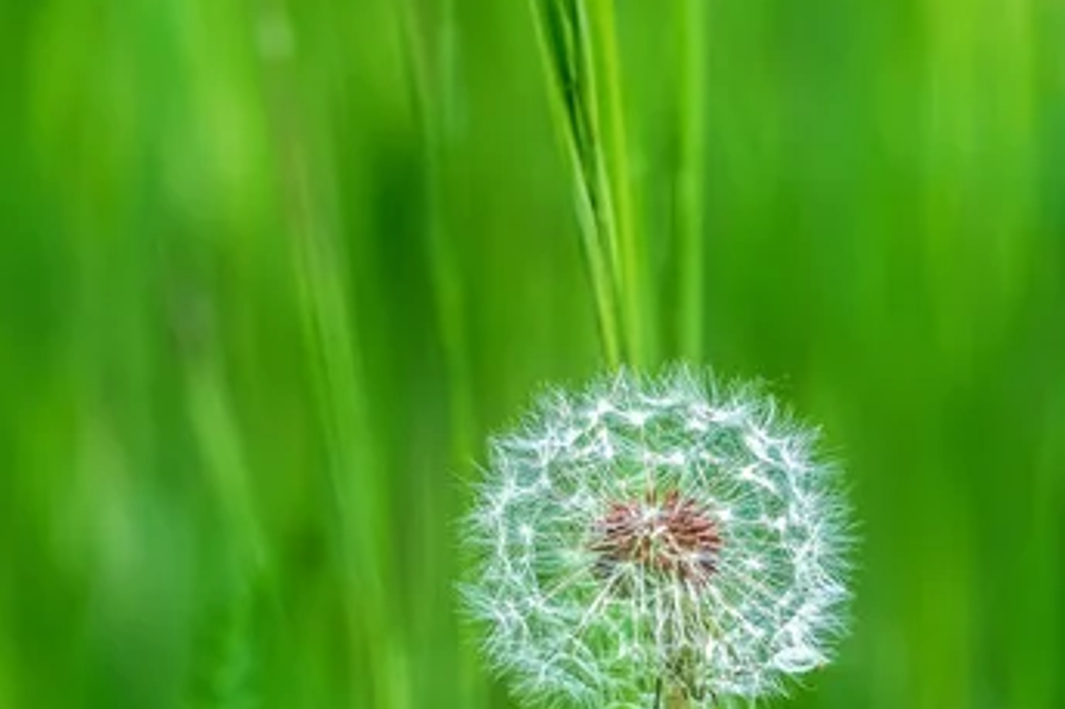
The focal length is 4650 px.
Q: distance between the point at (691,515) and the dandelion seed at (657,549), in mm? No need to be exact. roughly 10mm
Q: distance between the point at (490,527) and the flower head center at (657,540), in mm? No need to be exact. roughly 32mm
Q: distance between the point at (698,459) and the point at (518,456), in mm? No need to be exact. roughly 23mm
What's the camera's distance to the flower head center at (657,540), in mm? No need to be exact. Maybe 545mm.
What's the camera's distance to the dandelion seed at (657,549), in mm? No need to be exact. 543mm, roughly.
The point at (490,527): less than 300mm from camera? no
